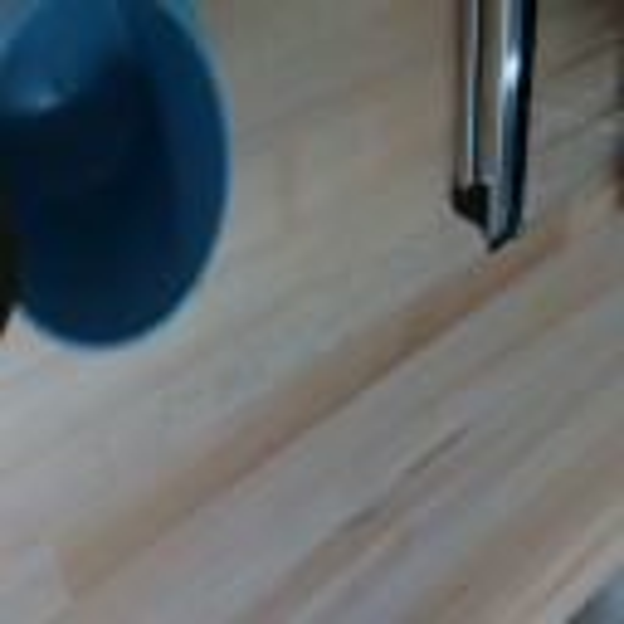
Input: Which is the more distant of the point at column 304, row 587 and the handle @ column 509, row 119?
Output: The point at column 304, row 587
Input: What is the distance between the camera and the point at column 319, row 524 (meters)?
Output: 0.423 m
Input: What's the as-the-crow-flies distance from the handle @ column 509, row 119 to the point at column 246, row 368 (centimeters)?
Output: 18.1 cm
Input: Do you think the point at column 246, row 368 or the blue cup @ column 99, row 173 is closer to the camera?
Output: The blue cup @ column 99, row 173
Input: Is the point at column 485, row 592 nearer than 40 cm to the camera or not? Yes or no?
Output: No
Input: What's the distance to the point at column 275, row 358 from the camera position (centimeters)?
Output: 36.0 cm
